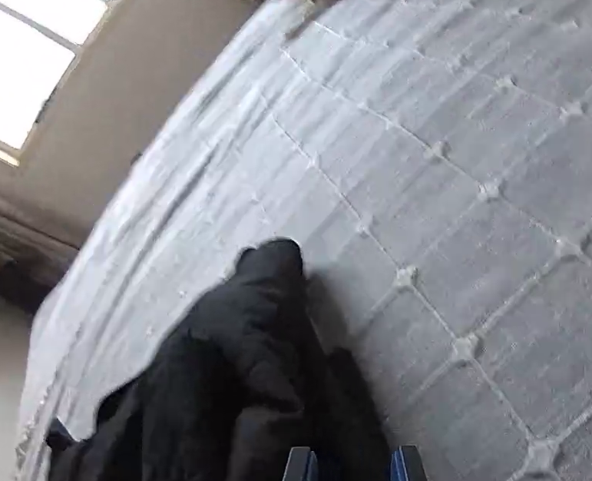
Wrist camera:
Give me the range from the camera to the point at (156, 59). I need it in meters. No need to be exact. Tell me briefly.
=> The distance from the camera to the point at (156, 59) is 2.23m.
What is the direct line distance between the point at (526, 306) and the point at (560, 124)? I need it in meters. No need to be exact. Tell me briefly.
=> The point at (526, 306) and the point at (560, 124) sit about 0.12m from each other.
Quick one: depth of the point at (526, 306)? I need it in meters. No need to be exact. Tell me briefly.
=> From the lens, the point at (526, 306) is about 0.20m away.
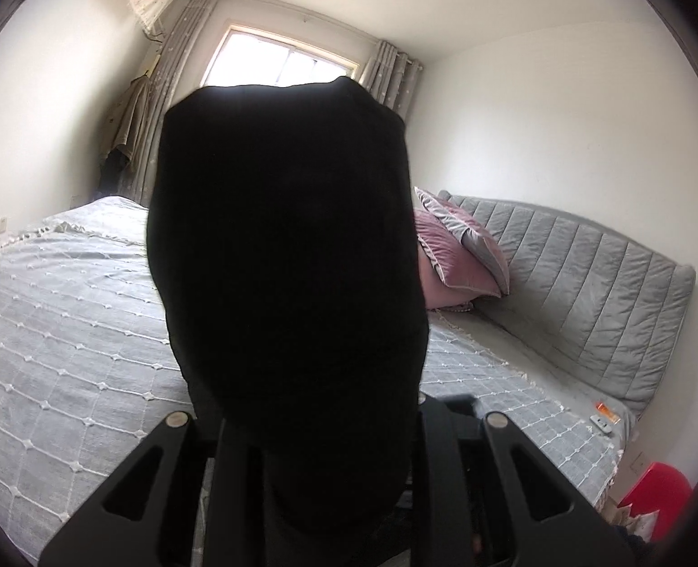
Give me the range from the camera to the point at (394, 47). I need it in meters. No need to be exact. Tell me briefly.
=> The distance from the camera to the point at (394, 47) is 2.14m.
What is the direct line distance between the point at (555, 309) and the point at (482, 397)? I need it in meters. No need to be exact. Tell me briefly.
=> The point at (555, 309) and the point at (482, 397) sit about 0.71m from each other.
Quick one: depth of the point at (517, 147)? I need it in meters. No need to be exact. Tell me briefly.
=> From the lens, the point at (517, 147) is about 1.38m away.
